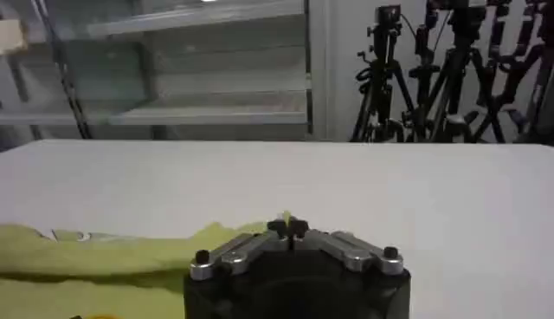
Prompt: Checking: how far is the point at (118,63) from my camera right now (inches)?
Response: ~52.1in.

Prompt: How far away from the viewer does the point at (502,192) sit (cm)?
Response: ~38.2cm.

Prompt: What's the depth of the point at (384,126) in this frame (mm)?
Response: ~1010mm.

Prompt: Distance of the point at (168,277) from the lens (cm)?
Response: ~29.0cm.

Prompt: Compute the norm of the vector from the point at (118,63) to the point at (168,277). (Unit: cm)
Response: ~135.1cm.

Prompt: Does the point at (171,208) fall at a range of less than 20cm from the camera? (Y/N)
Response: N.

